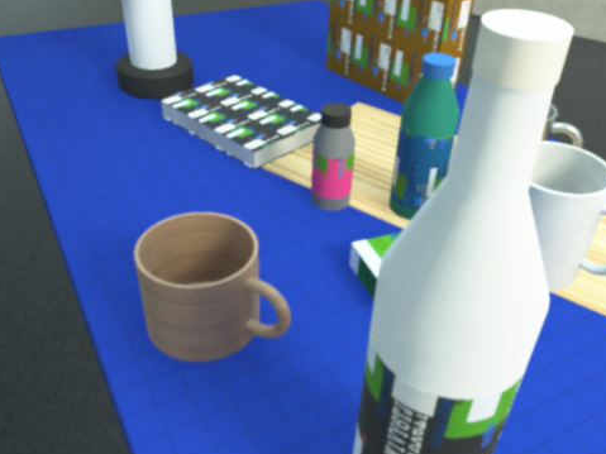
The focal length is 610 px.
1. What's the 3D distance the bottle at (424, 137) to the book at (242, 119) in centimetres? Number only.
25.9
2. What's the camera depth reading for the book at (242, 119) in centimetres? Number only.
74.7
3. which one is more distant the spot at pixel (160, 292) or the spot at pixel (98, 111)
spot at pixel (98, 111)
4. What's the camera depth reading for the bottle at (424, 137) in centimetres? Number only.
57.3
